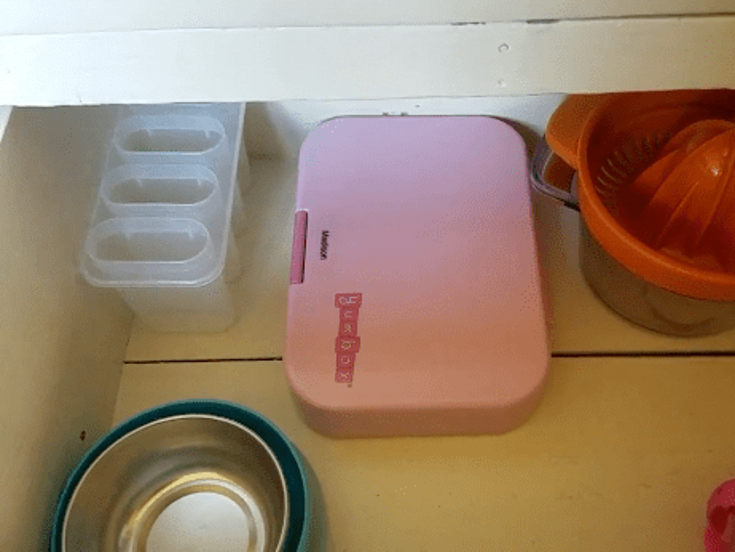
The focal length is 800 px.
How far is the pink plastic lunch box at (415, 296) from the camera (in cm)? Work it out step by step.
Opposite edges: (411, 116), (411, 437)
Actual size ≈ 23.4 cm
Apparent size = 437 - 116 = 321 px
Distance = focal length · actual size / apparent size = 800 · 23.4 / 321 = 58.3 cm
